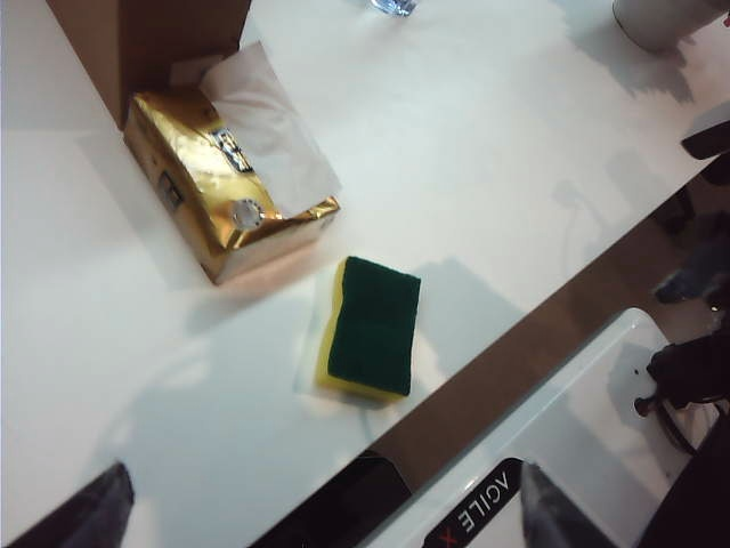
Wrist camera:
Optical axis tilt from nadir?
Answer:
33°
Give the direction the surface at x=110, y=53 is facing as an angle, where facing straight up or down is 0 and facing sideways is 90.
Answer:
87°
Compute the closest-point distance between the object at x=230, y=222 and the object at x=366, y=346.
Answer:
3.0 centimetres
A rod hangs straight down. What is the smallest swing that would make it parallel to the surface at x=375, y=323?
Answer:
86°
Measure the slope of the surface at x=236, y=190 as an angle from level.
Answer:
13°
